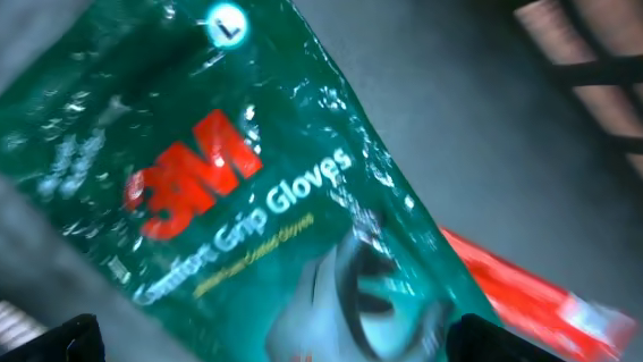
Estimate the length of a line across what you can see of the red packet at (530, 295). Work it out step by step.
Actual size: about 2.8 cm
Opposite edges: (515, 328), (539, 277)
Size in the image = sqrt((539 - 515)^2 + (328 - 277)^2) = 56 px
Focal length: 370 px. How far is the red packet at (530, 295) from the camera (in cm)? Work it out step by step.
Distance from the camera = focal length * actual size / size in the image = 370 * 2.8 / 56 = 18.5 cm
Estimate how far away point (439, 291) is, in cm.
17.6
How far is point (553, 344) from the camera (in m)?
0.19
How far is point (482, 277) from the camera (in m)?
0.18
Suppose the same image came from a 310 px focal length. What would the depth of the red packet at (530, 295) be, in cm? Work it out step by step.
Distance from the camera = focal length * actual size / size in the image = 310 * 2.8 / 56 = 15.5 cm
